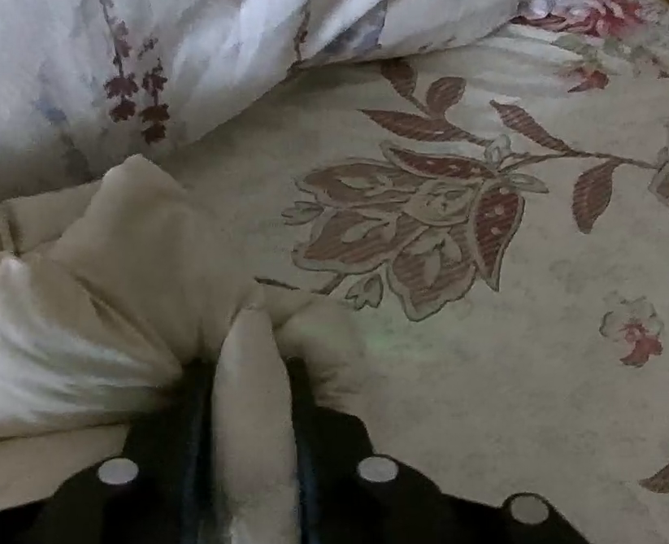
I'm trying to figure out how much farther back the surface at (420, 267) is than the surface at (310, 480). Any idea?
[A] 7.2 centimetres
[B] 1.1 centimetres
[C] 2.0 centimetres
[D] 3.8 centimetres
[A]
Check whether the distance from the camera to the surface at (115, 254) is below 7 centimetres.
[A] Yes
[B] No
[B]
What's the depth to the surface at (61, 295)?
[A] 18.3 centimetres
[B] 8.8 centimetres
[B]
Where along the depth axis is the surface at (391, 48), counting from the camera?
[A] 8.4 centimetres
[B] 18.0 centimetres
[B]
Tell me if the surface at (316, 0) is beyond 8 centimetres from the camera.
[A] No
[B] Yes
[B]
